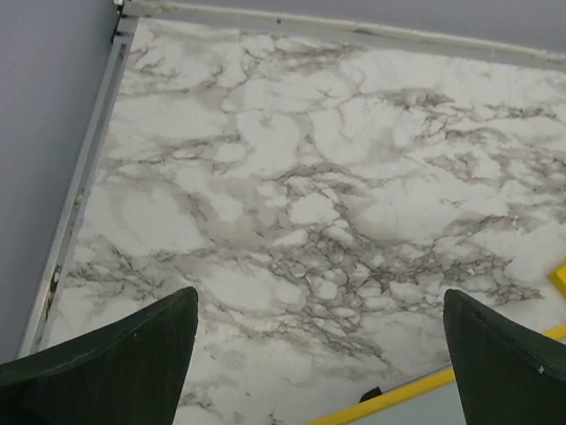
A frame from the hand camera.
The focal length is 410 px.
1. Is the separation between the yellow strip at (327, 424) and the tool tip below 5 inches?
yes
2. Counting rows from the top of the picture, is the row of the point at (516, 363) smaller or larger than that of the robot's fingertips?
larger
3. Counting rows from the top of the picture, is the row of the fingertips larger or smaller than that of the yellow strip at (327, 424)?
smaller
